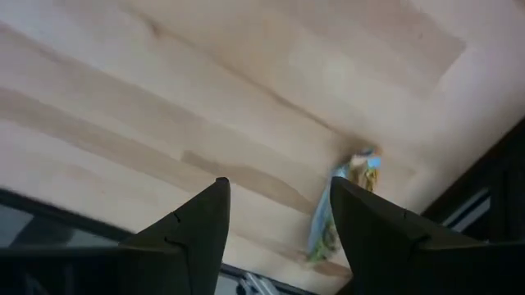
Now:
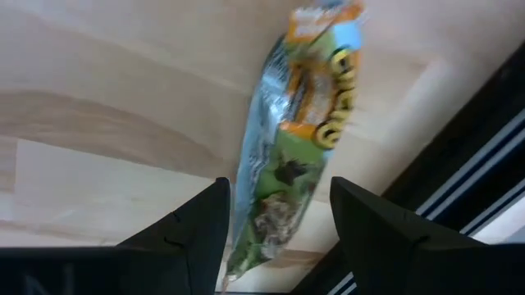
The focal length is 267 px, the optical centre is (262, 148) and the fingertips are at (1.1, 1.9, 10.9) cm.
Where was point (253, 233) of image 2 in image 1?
[322, 243]
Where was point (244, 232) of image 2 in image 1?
[317, 244]
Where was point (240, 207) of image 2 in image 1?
[315, 230]
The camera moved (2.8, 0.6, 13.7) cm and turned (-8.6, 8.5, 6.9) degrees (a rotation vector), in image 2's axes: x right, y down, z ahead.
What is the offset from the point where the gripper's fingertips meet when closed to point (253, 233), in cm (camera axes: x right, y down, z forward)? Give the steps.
Match in image 1: (322, 243)
Lens distortion: small
Corrected for the turn = (322, 243) rotated by (8.6, -8.5, -6.9) degrees = (288, 193)
Shift in y = 193 - 233 = -40 px
Pixels from centre = 193 - 148 = 45 px
Depth = (focal length * move down - pixels from centre * move ahead) / shift = (267 * 0.6 - 45 * 13.7) / (-40) = (160.2 - 616.5) / (-40) = -456.3 / (-40) = 11.4 cm
Right of the camera = (x - centre x) * depth / focal length = (253 - 262) * 11.4 / 267 = -0.4 cm
Down from the camera = (y - centre y) * depth / focal length = (233 - 148) * 11.4 / 267 = 3.6 cm
Offset = (right, down, depth) - fingertips = (-0.4, 3.6, 11.4) - (1.1, 1.9, 10.9) = (-1.5, 1.7, 0.5) cm
Between the fingers? no
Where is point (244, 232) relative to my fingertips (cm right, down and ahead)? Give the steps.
Match in image 1: (317, 244)
Lens distortion: small
Corrected for the turn = (317, 244) rotated by (8.6, -8.5, -6.9) degrees = (283, 195)
Shift in x = 283 - 244 = 39 px
Pixels from centre = 283 - 262 = 21 px
Depth = (focal length * move right - pixels from centre * move ahead) / shift = (267 * 2.8 - 21 * 13.7) / 39 = (747.6 - 287.7) / 39 = 459.9 / 39 = 11.8 cm
Right of the camera = (x - centre x) * depth / focal length = (244 - 262) * 11.8 / 267 = -0.8 cm
Down from the camera = (y - centre y) * depth / focal length = (232 - 148) * 11.8 / 267 = 3.7 cm
Offset = (right, down, depth) - fingertips = (-0.8, 3.7, 11.8) - (1.1, 1.9, 10.9) = (-1.9, 1.8, 0.9) cm
Between the fingers? no
